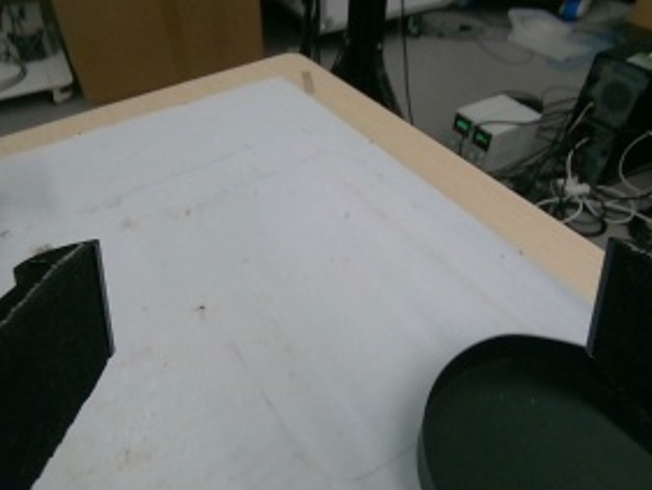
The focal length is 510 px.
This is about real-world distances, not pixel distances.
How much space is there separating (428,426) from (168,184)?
1.053 ft

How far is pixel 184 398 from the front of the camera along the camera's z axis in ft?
1.06

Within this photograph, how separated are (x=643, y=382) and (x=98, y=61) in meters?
1.92

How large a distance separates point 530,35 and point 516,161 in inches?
34.87

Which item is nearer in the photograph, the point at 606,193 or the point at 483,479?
the point at 483,479

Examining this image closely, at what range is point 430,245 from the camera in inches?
16.71

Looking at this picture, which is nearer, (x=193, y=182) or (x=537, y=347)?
(x=537, y=347)

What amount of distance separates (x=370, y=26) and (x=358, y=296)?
0.97 meters

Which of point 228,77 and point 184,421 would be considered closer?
point 184,421

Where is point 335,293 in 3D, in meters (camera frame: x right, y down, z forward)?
(0.006, 0.037, 0.385)

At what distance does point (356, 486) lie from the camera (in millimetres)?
288

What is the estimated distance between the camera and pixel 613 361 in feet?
0.30

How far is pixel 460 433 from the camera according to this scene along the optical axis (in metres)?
0.31

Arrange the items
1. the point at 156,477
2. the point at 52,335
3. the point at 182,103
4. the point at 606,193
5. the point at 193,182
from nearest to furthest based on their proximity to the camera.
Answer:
1. the point at 52,335
2. the point at 156,477
3. the point at 193,182
4. the point at 182,103
5. the point at 606,193

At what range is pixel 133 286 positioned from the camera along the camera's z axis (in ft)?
1.27

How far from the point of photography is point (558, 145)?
1572mm

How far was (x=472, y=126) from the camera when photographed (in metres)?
1.50

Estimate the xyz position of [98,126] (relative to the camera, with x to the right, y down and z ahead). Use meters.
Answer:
(-0.267, -0.139, 0.572)

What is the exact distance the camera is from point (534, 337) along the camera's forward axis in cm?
32.4

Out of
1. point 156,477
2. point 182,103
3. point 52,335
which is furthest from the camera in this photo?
point 182,103

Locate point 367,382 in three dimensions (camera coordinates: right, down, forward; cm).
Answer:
(2.7, 8.9, 33.3)

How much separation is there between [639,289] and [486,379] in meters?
0.27

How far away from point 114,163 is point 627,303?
502 mm
